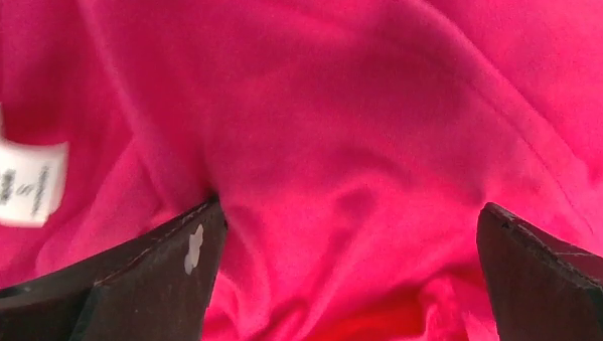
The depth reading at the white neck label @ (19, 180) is 12.2 cm.
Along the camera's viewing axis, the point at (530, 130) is 13.5 cm out.
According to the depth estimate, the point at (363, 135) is 13.8 cm from the camera.
